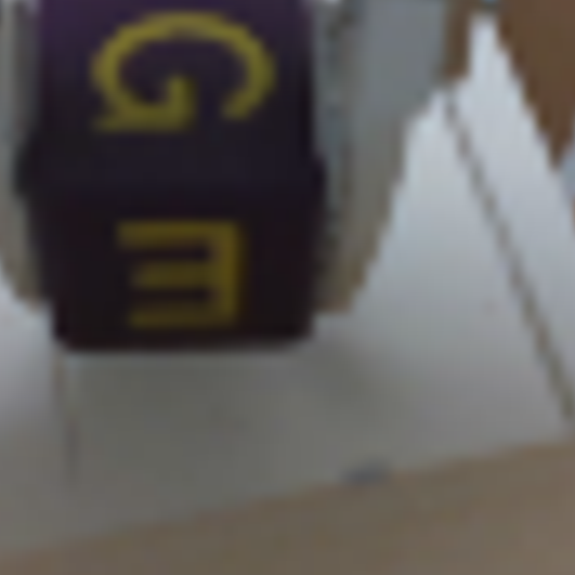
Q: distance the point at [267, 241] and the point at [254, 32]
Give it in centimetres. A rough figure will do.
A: around 3 cm
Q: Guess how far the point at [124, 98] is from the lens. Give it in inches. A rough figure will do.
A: around 7 in
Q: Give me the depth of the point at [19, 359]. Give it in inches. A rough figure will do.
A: around 8 in
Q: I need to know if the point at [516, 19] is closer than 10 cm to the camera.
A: no
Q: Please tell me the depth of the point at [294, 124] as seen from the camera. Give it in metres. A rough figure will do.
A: around 0.18 m
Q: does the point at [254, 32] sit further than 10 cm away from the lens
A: yes
